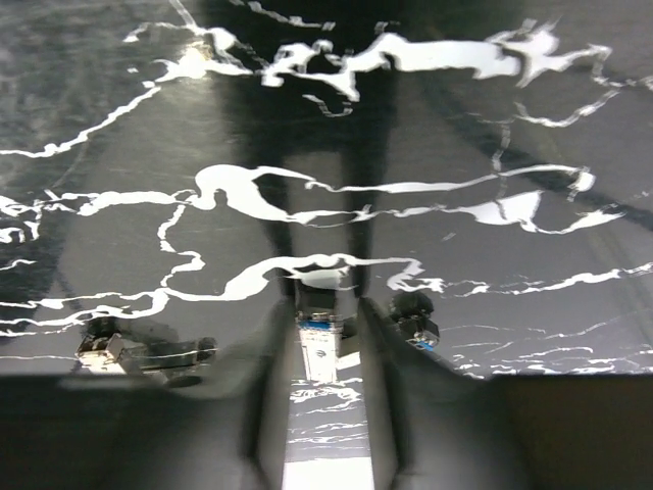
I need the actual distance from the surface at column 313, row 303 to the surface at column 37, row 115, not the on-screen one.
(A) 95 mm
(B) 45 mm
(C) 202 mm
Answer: A
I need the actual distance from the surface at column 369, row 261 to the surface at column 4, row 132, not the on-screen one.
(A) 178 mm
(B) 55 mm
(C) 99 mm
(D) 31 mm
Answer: C
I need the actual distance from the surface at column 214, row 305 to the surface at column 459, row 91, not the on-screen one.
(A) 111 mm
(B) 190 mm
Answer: A
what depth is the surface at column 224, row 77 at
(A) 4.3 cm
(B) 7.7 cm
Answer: B
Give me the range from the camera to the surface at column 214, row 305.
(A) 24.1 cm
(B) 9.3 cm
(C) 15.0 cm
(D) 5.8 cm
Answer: C
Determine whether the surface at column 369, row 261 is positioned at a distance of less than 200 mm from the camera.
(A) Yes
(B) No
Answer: A
